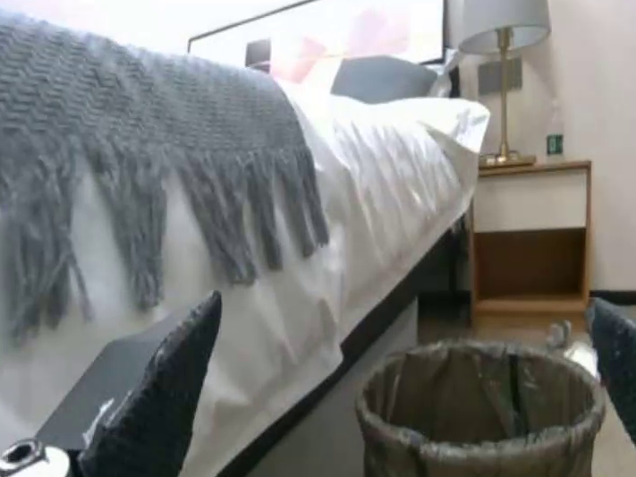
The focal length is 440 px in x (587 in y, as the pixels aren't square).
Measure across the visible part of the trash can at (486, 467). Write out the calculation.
Actual span ≈ 20.0 cm
Opposite edges: (365, 467), (590, 467)
Apparent span = 590 − 365 = 225 px
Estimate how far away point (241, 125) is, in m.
0.43
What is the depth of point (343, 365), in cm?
76.1
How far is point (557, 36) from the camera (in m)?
1.55
